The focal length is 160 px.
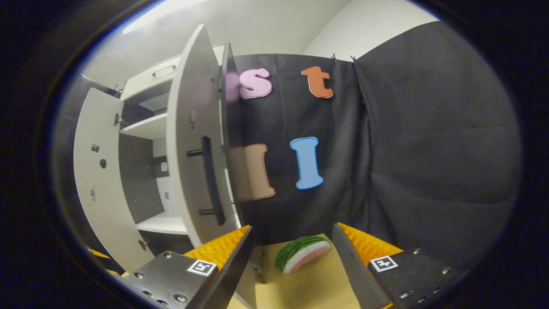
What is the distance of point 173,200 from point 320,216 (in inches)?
33.42

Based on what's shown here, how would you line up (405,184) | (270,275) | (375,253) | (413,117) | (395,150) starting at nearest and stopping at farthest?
(375,253)
(270,275)
(413,117)
(405,184)
(395,150)

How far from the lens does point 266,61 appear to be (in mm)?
856

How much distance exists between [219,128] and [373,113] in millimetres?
925

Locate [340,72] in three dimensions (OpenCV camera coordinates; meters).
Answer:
(0.452, -0.674, 0.903)

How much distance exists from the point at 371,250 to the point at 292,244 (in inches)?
25.14

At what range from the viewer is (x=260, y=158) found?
0.799m

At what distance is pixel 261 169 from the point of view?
2.614ft

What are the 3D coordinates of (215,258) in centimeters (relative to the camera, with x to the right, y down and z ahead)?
(-4.4, 8.0, 8.0)

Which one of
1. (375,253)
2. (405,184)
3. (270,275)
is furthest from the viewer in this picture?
(405,184)

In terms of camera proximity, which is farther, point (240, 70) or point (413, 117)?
point (240, 70)

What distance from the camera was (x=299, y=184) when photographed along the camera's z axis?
2.715 feet

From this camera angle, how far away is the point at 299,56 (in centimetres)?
89.2

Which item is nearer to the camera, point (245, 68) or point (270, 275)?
point (270, 275)

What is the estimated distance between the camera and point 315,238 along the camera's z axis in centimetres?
62.3

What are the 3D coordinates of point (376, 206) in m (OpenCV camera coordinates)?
(0.687, 0.395, 0.837)

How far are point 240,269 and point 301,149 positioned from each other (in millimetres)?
782

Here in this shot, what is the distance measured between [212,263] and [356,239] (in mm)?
110

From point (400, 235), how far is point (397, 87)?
1012 mm

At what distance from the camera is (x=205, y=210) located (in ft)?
0.710

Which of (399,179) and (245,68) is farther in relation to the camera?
(245,68)

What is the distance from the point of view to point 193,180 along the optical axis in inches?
8.37

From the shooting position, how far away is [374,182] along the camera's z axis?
2.780 feet
